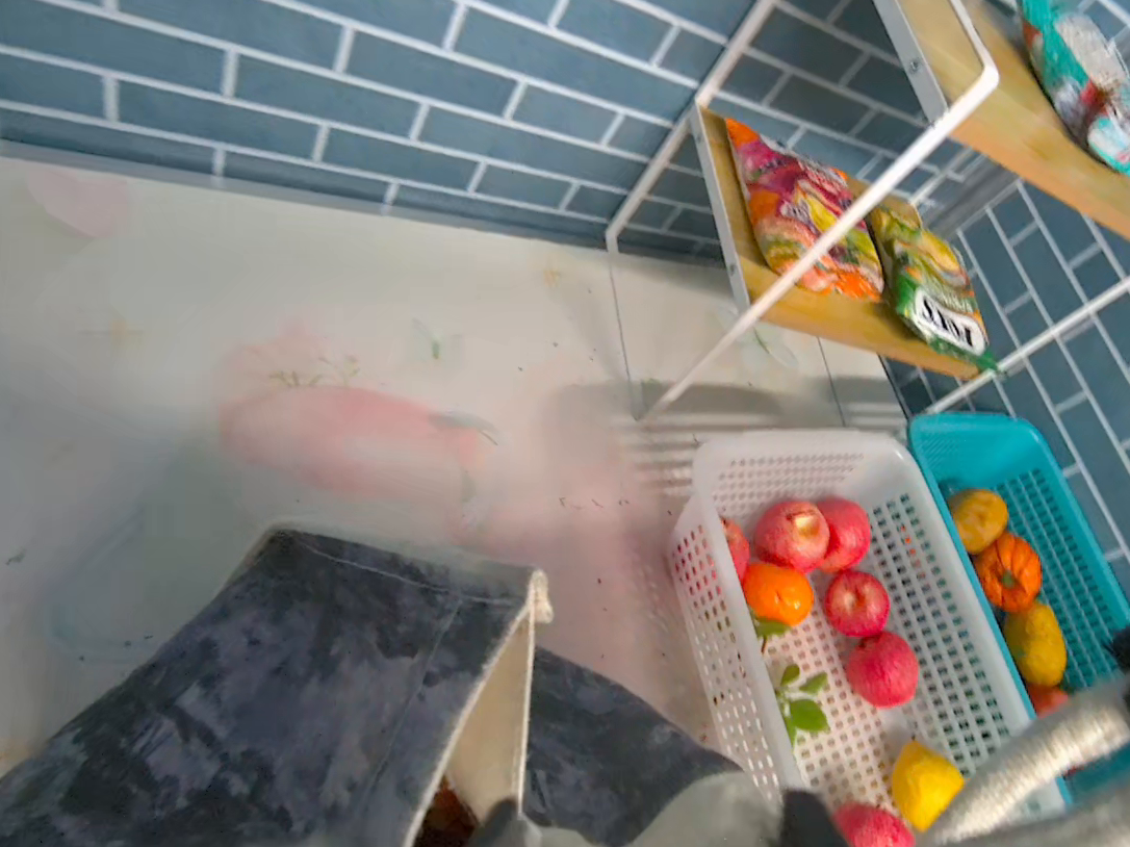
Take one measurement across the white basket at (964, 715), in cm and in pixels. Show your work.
Physical size ≈ 28.9 cm
Edge pixels: (756, 433), (889, 771)
Size in the image = √((889 - 756)² + (771 - 433)²) = 363 px
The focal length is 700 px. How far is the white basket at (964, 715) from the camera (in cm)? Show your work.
Depth = focal length · physical size / size in the image = 700 · 28.9 / 363 = 55.7 cm
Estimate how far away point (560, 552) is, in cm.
52.9
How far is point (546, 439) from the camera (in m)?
0.567
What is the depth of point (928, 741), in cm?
58.6
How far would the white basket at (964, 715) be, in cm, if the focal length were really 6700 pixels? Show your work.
Depth = focal length · physical size / size in the image = 6700 · 28.9 / 363 = 533.4 cm
